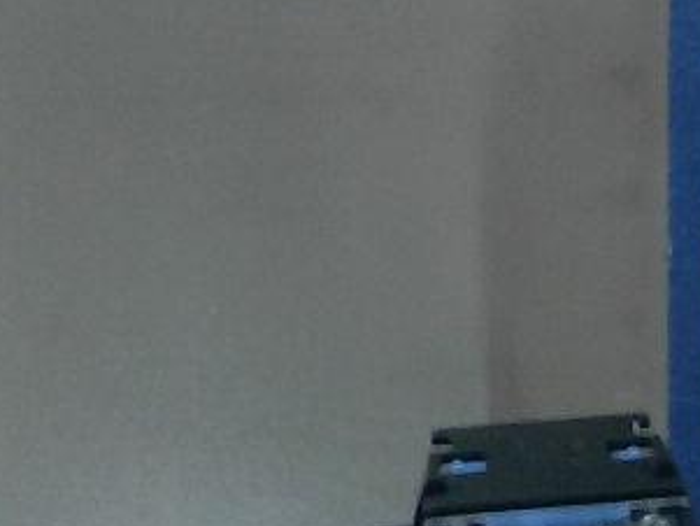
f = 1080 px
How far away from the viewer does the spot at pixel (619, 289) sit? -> Its depth is about 6.8 in.
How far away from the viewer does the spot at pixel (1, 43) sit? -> Its depth is about 7.5 in.
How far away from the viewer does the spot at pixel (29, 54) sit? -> Its depth is about 7.5 in.
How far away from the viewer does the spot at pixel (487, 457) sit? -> Its depth is about 5.9 in.
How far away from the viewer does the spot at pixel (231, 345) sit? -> Its depth is about 7.4 in.
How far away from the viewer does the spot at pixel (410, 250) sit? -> Its depth is about 7.0 in.
